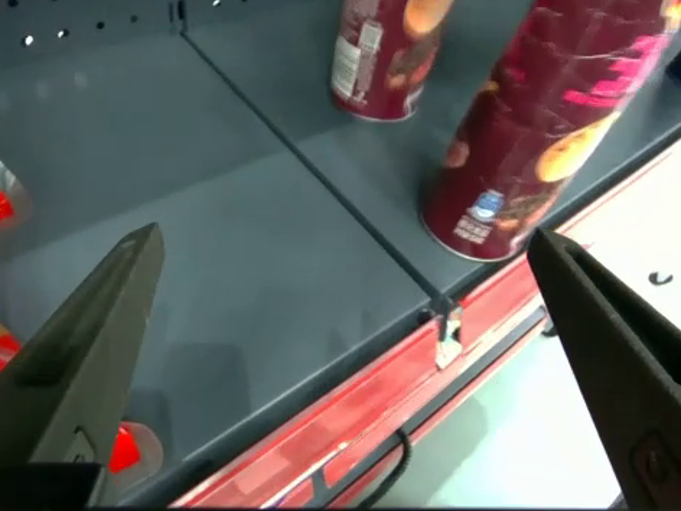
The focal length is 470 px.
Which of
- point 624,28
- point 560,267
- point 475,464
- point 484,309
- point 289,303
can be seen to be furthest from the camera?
point 475,464

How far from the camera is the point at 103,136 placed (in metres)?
0.287

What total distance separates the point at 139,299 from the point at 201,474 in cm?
11.6

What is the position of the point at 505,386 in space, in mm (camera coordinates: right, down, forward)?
(438, 351, 1288)

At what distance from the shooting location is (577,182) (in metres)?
0.352

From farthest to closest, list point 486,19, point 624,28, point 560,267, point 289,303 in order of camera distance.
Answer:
1. point 486,19
2. point 289,303
3. point 624,28
4. point 560,267

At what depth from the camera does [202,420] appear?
198 millimetres

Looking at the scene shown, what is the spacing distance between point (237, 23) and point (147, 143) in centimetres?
16.1

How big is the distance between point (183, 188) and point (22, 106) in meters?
0.120

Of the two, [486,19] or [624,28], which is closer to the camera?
[624,28]

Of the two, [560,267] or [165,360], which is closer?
[560,267]

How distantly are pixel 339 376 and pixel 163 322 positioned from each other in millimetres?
88

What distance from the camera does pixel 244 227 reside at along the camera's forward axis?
0.876ft

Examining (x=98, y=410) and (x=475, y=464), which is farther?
(x=475, y=464)

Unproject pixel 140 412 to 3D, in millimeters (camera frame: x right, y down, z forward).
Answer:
(-84, 66, 195)

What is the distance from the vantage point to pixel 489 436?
119.6 centimetres

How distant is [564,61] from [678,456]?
0.576 ft

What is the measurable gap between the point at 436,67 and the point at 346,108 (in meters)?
0.118

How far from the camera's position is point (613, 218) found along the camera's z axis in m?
0.380

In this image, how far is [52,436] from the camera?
0.067m

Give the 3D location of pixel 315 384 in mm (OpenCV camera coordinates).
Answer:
(-12, 60, 220)

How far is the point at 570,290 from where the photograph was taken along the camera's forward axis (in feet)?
0.374

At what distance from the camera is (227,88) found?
0.340 meters
